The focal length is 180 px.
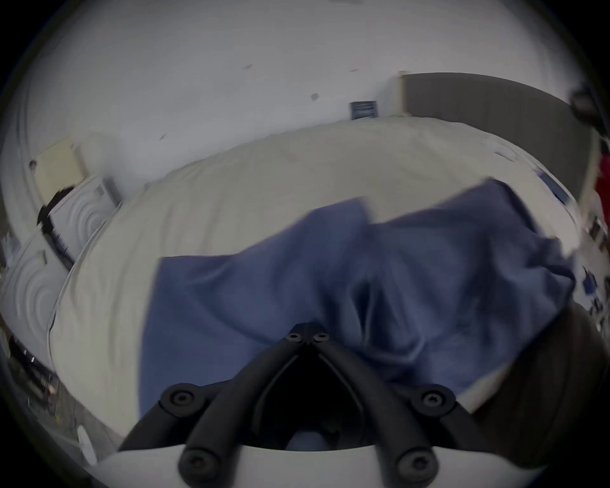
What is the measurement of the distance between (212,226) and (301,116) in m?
1.02

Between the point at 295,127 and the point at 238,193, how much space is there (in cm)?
90.8

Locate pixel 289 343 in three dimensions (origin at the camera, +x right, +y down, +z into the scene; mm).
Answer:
(-8, 50, 83)

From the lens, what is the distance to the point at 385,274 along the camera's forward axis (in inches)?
5.63

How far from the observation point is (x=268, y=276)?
14.7cm

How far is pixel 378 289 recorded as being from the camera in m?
0.14

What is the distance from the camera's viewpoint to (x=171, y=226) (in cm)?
28.2

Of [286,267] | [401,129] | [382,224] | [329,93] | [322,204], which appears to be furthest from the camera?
[329,93]

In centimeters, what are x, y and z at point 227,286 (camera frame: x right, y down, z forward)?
(-7.1, 3.8, 15.2)

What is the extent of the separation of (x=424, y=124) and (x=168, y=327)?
100.5 cm

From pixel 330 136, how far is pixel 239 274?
56.3 cm

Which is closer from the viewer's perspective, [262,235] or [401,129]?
[262,235]

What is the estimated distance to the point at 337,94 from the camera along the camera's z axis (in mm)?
847

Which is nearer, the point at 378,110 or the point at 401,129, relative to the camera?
the point at 401,129

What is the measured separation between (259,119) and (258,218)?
992 mm

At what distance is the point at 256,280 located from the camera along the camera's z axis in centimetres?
14.7

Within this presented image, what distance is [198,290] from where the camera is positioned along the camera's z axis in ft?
0.52

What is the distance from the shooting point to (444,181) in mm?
236

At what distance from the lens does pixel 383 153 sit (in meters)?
0.34

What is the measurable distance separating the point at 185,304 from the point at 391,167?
374 mm

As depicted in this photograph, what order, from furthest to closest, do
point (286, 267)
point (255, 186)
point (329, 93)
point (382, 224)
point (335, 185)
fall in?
point (329, 93) → point (255, 186) → point (335, 185) → point (382, 224) → point (286, 267)

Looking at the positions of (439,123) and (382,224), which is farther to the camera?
(439,123)

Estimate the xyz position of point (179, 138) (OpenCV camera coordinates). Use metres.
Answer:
(-0.806, -0.682, 0.845)
